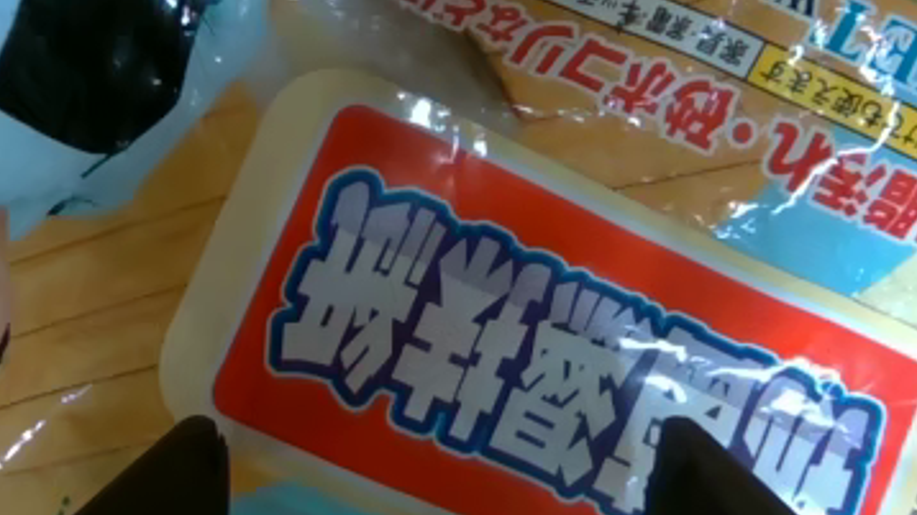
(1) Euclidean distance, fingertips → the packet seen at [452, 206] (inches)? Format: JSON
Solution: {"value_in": 1.2}
